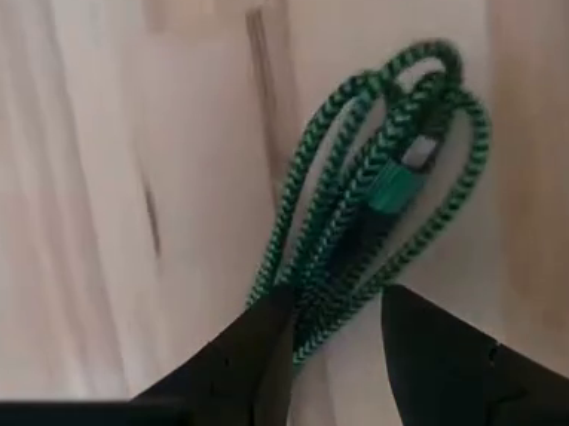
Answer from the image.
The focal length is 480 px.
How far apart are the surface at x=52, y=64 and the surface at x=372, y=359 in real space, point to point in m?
approx 0.117 m
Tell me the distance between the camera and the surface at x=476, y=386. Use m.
I'd say 0.062 m.
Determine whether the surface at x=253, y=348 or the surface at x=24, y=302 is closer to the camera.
Closer: the surface at x=253, y=348
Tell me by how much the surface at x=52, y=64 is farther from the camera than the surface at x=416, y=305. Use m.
Just about 0.044 m.
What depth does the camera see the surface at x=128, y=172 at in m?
Somewhere near 0.132 m.
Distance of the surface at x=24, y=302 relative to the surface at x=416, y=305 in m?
That's roughly 0.129 m.
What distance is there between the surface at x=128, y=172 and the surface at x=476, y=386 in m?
They're about 0.103 m apart.
